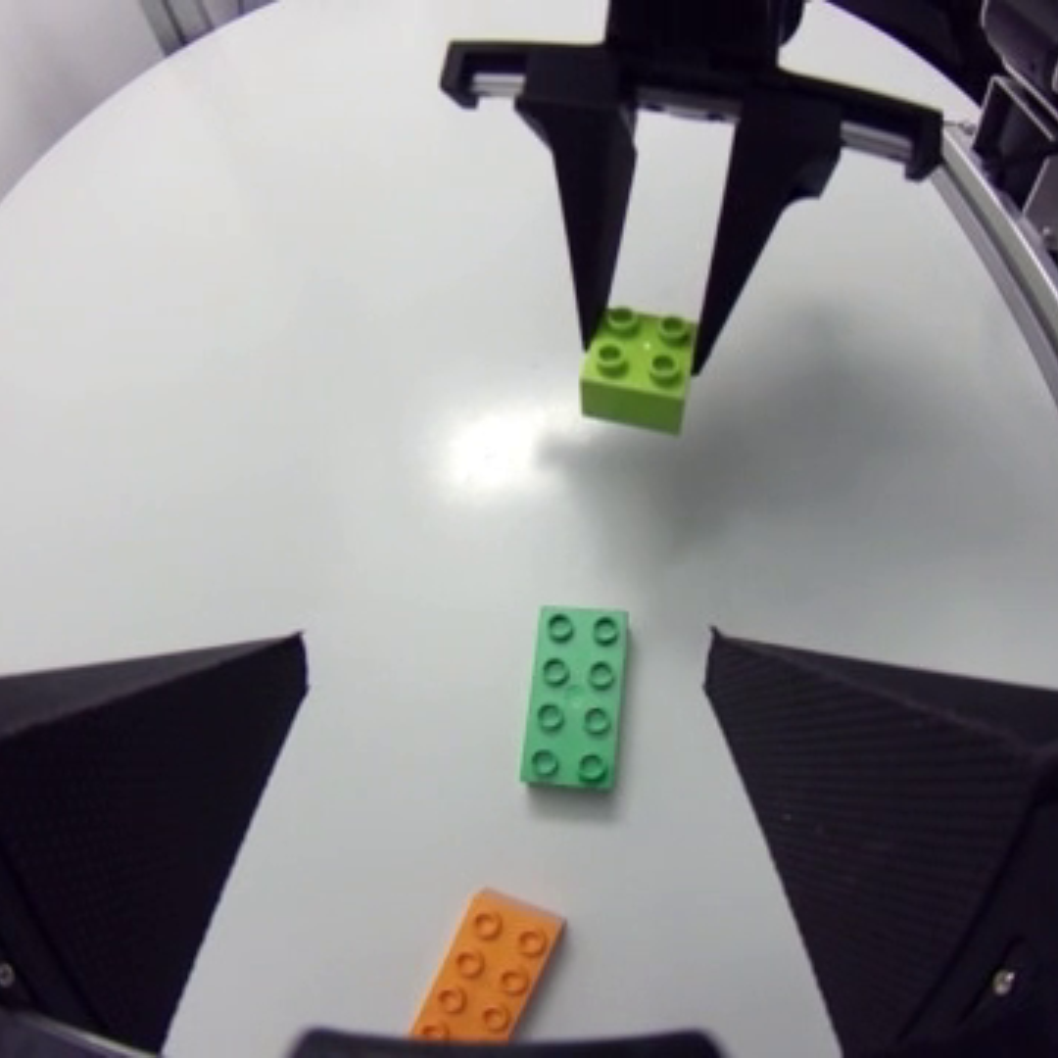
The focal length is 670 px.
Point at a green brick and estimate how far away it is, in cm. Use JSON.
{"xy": [577, 700], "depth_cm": 21.8}
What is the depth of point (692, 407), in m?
0.285
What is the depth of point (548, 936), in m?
0.181
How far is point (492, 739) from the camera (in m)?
0.234
